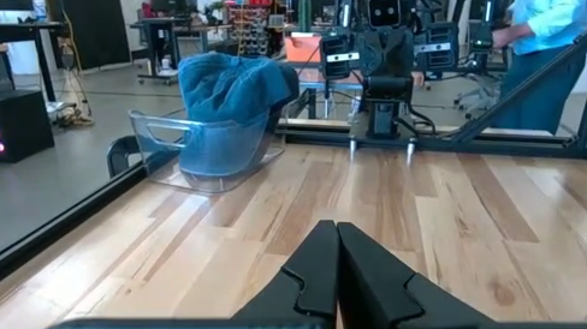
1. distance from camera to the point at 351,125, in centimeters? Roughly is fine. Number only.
76
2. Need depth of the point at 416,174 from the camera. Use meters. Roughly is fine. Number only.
0.60
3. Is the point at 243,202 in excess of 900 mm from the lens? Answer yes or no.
no
